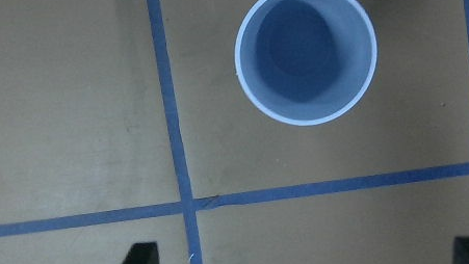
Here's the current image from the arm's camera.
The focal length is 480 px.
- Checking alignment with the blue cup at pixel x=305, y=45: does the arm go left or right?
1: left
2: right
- 2
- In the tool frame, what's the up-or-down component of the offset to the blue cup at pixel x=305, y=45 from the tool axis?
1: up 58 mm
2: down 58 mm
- 1
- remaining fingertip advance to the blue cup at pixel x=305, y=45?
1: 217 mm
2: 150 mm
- 1
